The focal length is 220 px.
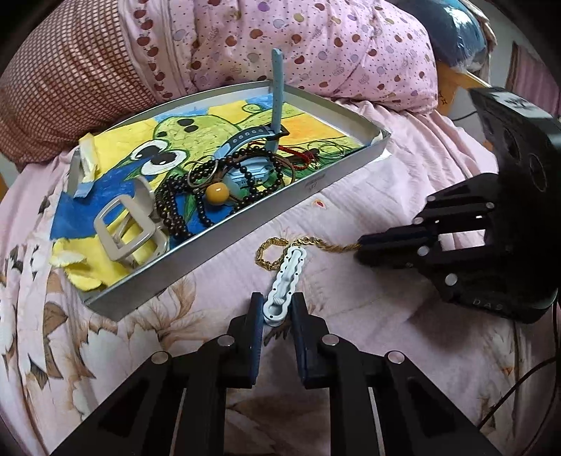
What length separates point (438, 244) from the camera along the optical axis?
0.367ft

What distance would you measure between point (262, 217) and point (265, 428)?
0.133 metres

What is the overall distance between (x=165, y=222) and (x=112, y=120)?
30.9cm

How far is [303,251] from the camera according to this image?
14.5cm

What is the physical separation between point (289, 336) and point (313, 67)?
1.336 feet

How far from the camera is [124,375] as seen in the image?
0.076 metres

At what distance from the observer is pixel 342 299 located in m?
0.125

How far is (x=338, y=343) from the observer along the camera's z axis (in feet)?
0.229

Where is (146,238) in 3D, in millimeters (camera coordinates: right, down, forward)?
(-77, 5, 107)

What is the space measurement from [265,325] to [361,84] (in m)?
0.462

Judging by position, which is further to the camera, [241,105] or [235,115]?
[241,105]

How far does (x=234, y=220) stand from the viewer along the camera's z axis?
128 mm

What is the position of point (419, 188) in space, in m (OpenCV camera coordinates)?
(0.166, -0.050, 0.219)

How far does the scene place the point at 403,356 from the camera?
0.059m

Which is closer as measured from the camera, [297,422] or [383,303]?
[297,422]

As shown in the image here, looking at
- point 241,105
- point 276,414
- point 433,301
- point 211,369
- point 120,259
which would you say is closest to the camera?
point 211,369

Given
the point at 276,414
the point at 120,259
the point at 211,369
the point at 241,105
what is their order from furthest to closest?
1. the point at 241,105
2. the point at 120,259
3. the point at 276,414
4. the point at 211,369

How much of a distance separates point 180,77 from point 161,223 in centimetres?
27.9

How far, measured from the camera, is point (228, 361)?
0.215 feet

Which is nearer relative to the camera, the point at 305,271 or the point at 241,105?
the point at 305,271

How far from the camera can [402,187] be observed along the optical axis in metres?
0.215

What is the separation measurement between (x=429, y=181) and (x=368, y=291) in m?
0.206

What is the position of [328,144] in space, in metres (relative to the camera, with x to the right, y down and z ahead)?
(0.059, -0.104, 0.251)
